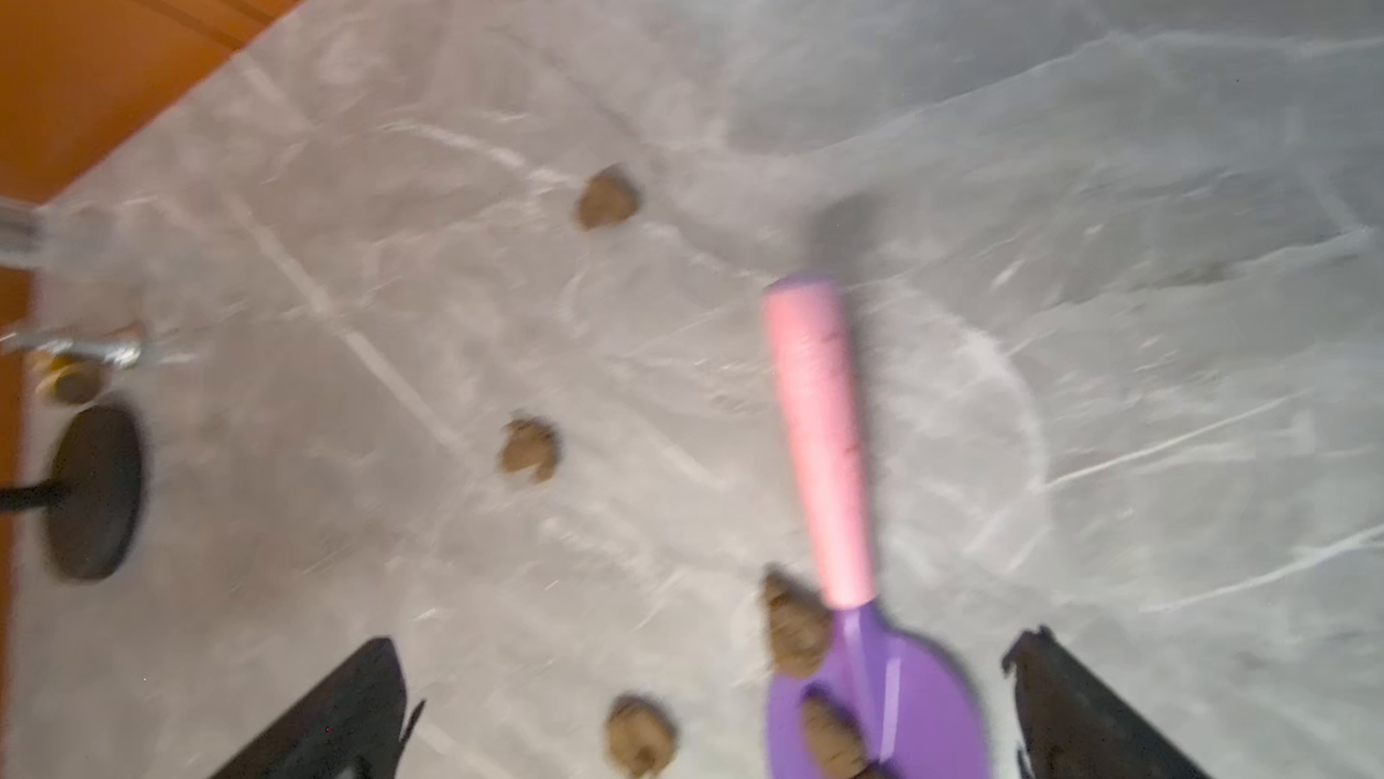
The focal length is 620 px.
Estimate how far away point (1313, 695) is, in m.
0.163
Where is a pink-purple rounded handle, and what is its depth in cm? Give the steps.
Pixel: (804, 308)
Edge pixels: (797, 275), (858, 606)
Size in pixels = √((858 - 797)² + (606 - 275)²) = 337 px
Real size ≈ 10.4 cm
Distance = focal length × real size / size in pixels = 620 × 10.4 / 337 = 19.1 cm
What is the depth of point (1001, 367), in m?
0.207
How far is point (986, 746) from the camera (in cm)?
19.1
